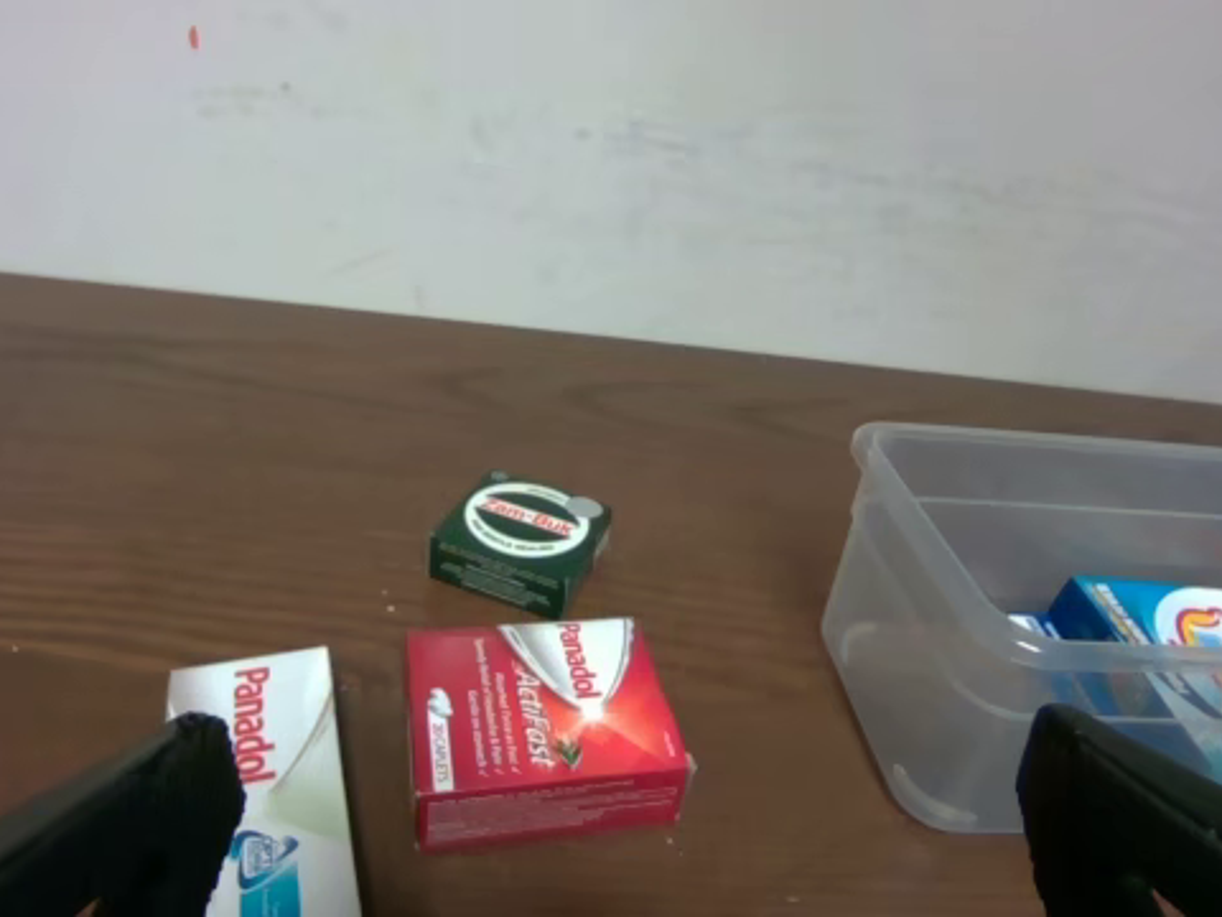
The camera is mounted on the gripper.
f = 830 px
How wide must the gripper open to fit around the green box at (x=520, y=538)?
6.8 cm.

